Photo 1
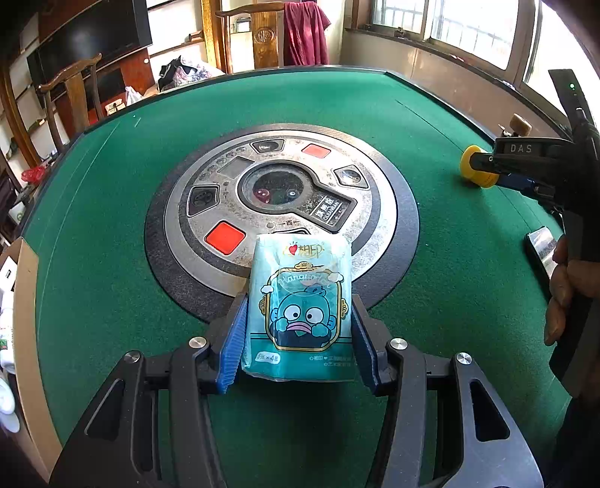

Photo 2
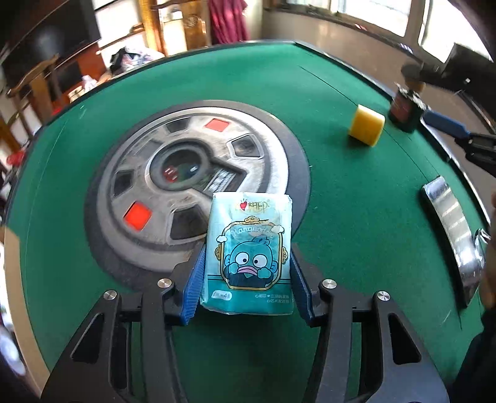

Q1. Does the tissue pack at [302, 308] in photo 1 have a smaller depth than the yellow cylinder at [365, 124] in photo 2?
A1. yes

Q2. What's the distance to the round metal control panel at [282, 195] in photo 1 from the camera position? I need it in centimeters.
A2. 17.9 cm

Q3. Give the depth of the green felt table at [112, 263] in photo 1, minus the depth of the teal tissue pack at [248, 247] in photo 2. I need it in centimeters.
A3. 3.9 cm

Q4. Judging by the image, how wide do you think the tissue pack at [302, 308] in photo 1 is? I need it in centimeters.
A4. 4.9 cm

